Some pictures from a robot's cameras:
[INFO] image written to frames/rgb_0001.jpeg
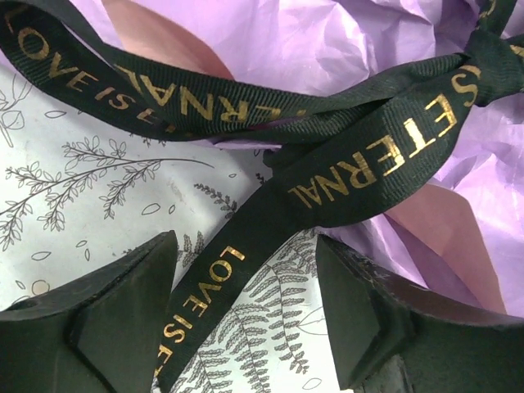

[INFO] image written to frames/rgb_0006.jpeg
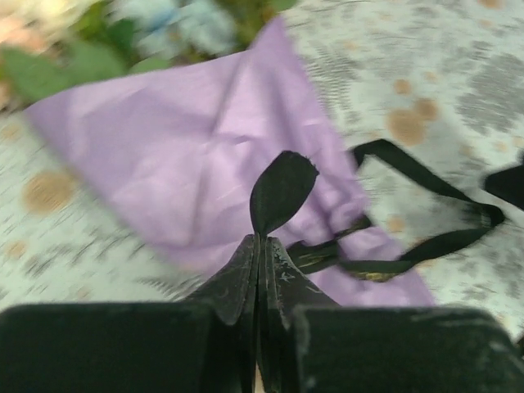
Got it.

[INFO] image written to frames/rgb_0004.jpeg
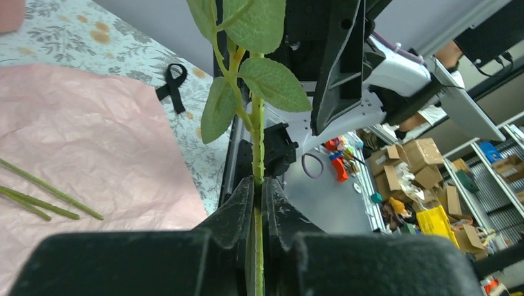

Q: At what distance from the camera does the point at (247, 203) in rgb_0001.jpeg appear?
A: 0.148 m
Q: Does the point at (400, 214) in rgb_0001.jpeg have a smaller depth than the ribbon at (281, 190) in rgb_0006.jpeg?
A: Yes
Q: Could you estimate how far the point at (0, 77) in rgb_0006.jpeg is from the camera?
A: 0.284 m
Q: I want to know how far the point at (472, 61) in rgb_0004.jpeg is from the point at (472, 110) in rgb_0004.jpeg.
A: 0.147 m
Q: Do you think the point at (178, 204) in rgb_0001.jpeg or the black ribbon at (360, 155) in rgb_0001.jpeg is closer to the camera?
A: The black ribbon at (360, 155) in rgb_0001.jpeg
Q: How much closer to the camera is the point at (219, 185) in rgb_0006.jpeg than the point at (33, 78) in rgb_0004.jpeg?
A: 0.140 m
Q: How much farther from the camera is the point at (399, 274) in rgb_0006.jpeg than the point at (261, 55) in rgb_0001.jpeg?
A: 0.173 m
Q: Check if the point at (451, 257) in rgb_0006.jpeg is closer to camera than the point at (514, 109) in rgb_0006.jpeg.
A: Yes
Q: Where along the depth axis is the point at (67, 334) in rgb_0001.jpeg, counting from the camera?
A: 0.062 m
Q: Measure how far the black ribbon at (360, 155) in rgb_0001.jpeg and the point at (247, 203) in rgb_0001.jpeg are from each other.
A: 0.066 m
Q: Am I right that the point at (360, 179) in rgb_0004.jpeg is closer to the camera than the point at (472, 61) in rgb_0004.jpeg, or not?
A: No
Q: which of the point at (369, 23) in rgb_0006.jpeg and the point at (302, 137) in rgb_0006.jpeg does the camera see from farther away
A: The point at (369, 23) in rgb_0006.jpeg
